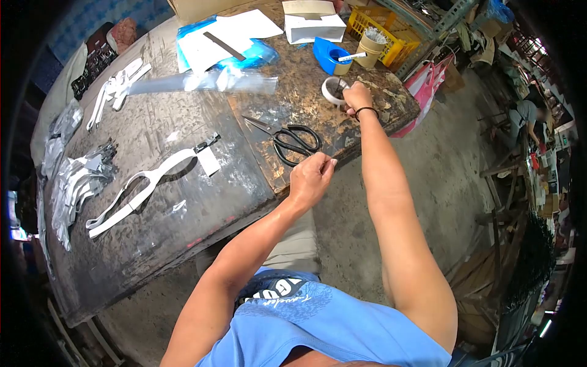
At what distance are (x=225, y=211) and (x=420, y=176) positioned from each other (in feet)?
5.022

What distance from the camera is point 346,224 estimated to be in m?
1.243

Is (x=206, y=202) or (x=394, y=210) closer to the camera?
(x=394, y=210)

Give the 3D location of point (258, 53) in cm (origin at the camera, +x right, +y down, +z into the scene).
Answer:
(-12.5, -44.6, 50.3)

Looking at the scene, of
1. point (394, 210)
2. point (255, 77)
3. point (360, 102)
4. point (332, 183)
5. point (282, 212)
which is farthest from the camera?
point (332, 183)

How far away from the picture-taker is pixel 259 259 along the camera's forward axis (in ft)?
1.084

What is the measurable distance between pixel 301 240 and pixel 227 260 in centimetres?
29.7

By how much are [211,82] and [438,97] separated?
2127mm

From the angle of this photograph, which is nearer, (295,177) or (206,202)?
(295,177)

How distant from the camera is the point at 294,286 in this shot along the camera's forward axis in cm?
32.6

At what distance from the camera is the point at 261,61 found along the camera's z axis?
1.682 feet

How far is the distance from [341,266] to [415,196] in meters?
0.842

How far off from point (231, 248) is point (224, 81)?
0.498 m

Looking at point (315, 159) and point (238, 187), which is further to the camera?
point (238, 187)

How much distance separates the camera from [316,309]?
0.797ft

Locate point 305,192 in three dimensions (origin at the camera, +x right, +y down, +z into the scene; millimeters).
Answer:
(19, 11, 361)

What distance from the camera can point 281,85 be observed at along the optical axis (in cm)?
50.6

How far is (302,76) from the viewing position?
51.5 cm

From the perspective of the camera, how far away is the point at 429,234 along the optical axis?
1.284 metres

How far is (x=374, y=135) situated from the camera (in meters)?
0.356

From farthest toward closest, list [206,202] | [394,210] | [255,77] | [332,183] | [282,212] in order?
1. [332,183]
2. [255,77]
3. [206,202]
4. [282,212]
5. [394,210]

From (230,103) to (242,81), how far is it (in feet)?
0.289

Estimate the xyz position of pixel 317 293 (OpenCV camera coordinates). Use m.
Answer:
(0.040, 0.187, 0.292)
